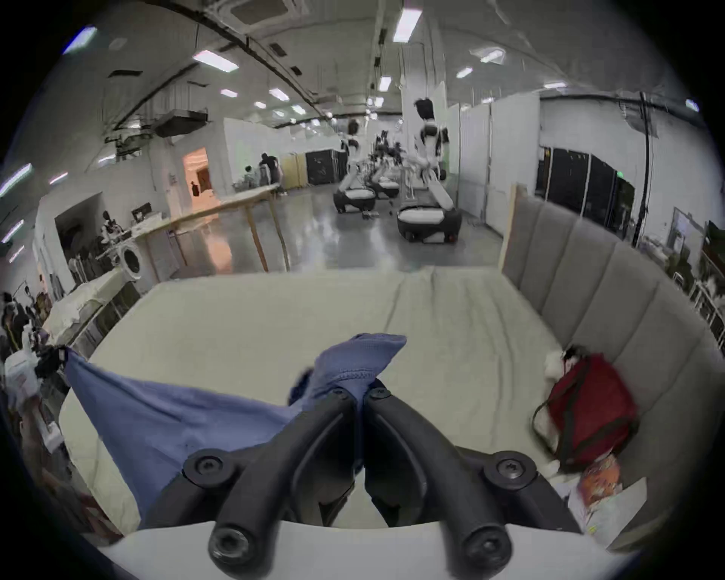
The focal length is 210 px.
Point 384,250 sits 2.2 m from the camera.
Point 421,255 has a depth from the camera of 2.0 m.
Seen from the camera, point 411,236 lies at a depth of 2.2 m.
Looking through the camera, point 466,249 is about 2.1 m away.
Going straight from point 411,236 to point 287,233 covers 1.8 m.
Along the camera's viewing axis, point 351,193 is 3.3 m out.
